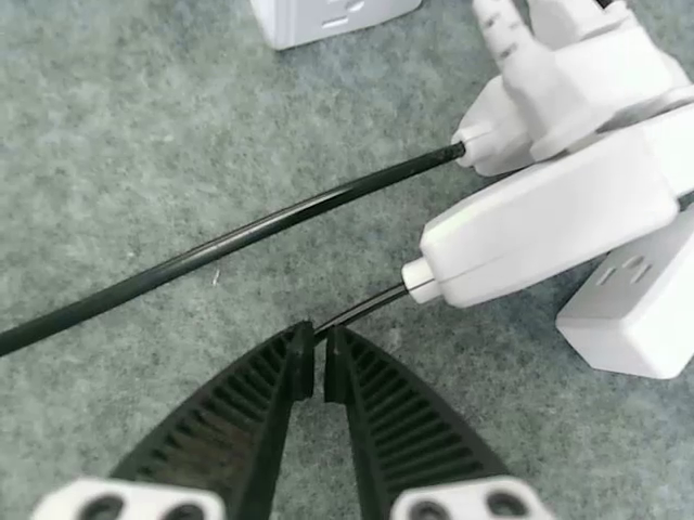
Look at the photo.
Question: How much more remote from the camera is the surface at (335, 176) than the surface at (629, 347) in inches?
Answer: 0.8 inches

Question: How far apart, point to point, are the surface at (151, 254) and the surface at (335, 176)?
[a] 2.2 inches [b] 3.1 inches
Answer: a

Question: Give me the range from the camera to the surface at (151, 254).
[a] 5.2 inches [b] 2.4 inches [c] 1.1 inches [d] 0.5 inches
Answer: a

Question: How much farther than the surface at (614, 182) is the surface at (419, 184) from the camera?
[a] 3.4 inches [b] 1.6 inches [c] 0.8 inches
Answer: b

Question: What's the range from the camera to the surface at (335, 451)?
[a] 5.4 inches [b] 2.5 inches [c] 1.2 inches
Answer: a

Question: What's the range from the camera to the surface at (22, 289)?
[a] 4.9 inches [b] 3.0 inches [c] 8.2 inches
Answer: a

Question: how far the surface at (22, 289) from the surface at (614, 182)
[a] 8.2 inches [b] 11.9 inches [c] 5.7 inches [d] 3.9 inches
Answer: c

